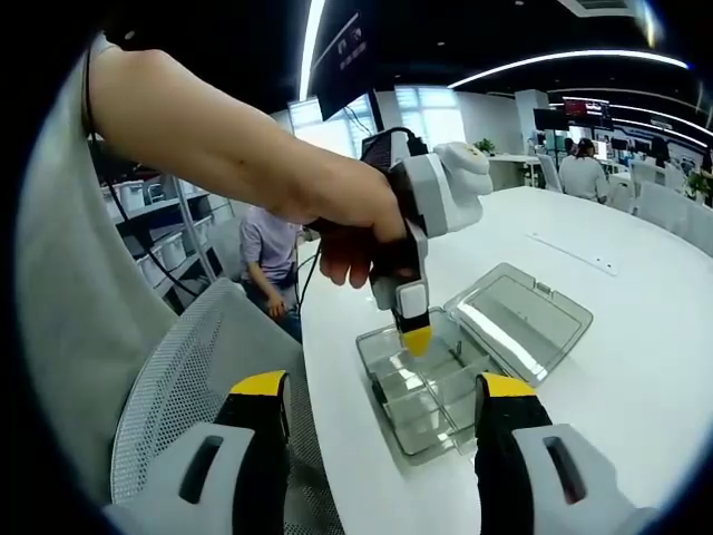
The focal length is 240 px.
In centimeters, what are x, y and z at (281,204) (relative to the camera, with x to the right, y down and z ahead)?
(-6.7, -4.8, 15.3)

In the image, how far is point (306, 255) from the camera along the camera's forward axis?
2.359 feet

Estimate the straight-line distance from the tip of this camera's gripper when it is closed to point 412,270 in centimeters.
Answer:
7.7

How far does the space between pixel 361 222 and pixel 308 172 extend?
51 millimetres

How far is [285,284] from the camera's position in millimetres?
1337

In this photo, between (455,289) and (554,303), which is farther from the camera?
(455,289)

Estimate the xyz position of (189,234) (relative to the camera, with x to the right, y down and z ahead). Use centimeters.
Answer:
(-177.8, -35.7, 171.4)

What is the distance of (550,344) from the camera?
7.40 inches

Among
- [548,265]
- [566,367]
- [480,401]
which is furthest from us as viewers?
[548,265]

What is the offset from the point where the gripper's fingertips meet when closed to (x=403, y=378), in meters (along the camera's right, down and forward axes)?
(0.023, 0.073, 0.135)

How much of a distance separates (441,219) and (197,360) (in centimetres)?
27.3

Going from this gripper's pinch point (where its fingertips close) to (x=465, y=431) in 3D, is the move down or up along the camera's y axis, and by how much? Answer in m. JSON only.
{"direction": "down", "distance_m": 0.073}

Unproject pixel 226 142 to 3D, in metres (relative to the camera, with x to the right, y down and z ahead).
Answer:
(-0.095, -0.082, 0.110)

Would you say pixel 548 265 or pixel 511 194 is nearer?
pixel 548 265

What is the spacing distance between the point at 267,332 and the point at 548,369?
35.6cm

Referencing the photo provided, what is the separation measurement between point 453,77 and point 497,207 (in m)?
4.728

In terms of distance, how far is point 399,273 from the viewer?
181 millimetres

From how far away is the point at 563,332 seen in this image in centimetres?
18.8

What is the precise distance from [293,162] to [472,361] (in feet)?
0.855

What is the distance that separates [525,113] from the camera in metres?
3.676

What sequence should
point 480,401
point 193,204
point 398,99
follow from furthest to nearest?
point 398,99
point 193,204
point 480,401

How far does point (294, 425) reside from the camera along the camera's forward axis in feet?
0.712

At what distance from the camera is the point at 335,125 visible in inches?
140.85

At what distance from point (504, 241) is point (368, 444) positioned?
1.763 feet

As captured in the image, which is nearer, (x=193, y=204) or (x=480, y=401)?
(x=480, y=401)

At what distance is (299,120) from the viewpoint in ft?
11.222

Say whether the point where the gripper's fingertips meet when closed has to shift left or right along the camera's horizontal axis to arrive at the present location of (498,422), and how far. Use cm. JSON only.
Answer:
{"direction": "right", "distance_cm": 3.2}
